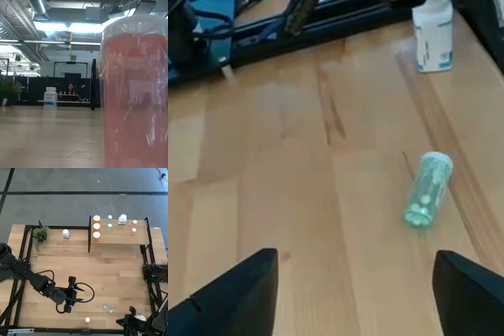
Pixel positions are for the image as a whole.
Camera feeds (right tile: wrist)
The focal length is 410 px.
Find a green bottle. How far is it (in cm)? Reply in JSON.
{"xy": [427, 187], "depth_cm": 32.5}
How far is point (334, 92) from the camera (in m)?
0.462
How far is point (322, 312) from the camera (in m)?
0.301
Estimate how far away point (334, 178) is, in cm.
38.0
